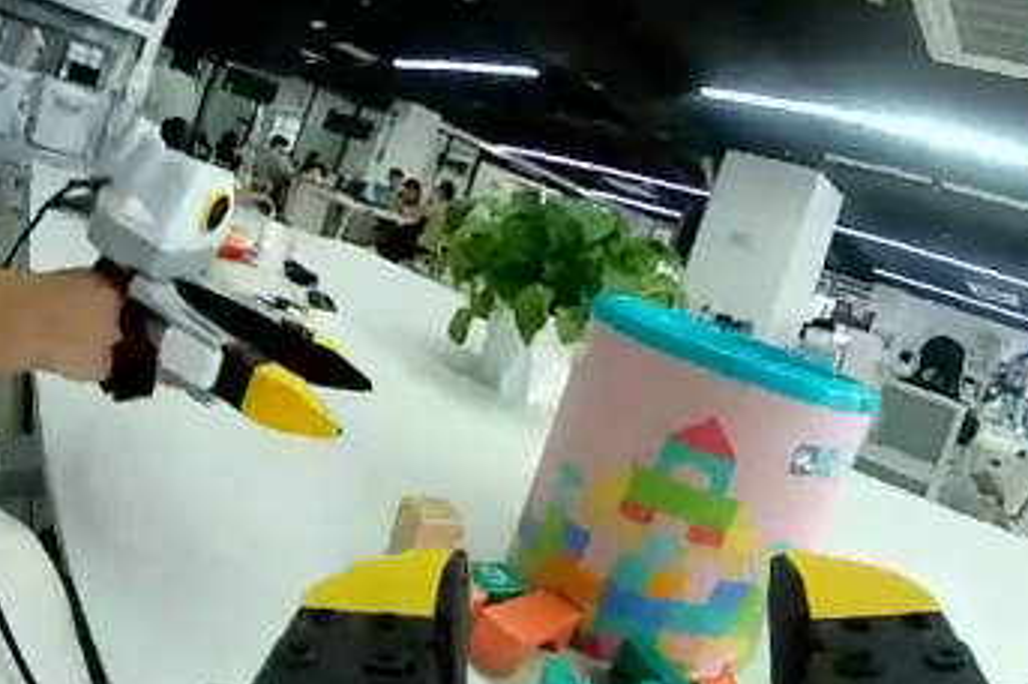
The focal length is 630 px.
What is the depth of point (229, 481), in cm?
36.2
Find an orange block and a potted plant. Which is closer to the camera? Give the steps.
Orange block: pixel (528, 622), depth ~ 29.6 cm
Potted plant: pixel (528, 259), depth ~ 80.3 cm
Comparison: 29.6 < 80.3
Closer to the camera: orange block
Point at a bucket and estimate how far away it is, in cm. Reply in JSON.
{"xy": [702, 442], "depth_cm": 31.9}
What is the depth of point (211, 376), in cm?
26.5
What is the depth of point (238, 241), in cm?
104.9
